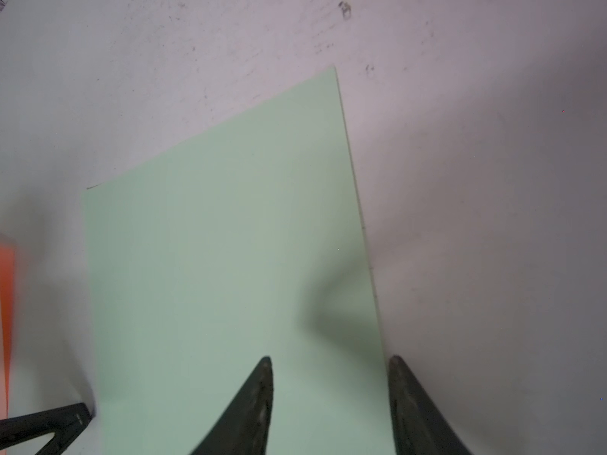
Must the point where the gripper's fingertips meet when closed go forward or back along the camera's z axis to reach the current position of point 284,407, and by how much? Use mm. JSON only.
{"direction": "forward", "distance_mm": 22}

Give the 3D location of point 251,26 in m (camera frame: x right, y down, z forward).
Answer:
(-0.024, -0.089, 0.124)

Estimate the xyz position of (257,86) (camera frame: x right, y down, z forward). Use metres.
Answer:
(-0.021, -0.062, 0.122)

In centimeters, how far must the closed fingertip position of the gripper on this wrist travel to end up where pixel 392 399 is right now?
2.4

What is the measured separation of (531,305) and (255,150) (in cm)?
11.8

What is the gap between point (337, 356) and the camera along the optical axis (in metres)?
0.104

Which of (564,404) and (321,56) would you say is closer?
(564,404)

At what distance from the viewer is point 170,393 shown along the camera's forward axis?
0.503 ft

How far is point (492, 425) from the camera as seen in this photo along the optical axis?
7.7cm

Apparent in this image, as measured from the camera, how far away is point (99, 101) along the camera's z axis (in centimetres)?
18.9

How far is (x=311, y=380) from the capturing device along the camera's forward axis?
4.32 inches

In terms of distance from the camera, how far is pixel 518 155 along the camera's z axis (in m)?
0.073

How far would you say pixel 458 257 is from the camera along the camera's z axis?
8.2 centimetres

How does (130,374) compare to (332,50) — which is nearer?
(332,50)

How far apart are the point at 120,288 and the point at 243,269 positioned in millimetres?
104

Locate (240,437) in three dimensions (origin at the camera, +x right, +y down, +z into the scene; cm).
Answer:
(-1.5, 4.8, 6.4)

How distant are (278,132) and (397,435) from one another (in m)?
0.117

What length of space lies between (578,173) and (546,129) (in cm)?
1.5

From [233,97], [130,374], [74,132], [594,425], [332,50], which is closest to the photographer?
[594,425]

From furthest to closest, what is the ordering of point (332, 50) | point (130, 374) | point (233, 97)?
point (130, 374), point (233, 97), point (332, 50)

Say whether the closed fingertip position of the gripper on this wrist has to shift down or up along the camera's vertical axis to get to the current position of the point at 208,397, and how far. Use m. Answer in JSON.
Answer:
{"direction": "down", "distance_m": 0.032}

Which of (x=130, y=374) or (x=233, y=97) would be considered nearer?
(x=233, y=97)

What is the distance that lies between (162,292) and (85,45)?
180 millimetres

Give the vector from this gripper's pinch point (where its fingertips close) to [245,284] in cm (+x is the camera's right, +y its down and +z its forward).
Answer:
(-3.7, -2.4, 3.1)

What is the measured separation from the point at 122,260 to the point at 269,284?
0.377 feet

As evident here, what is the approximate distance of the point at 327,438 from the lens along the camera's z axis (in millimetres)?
106

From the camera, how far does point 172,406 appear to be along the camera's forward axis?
0.500ft
